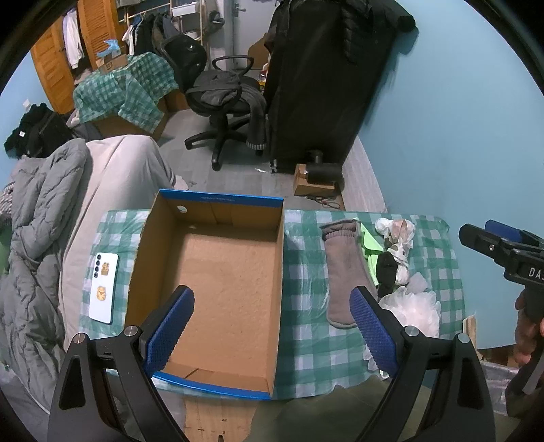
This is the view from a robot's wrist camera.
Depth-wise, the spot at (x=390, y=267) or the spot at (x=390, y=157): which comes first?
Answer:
The spot at (x=390, y=267)
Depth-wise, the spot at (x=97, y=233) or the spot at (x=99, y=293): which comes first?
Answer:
The spot at (x=99, y=293)
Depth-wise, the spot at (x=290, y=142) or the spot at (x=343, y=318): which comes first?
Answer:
The spot at (x=343, y=318)
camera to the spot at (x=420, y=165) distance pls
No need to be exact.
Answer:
23 inches
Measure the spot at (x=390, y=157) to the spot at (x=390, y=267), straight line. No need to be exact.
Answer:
25 inches
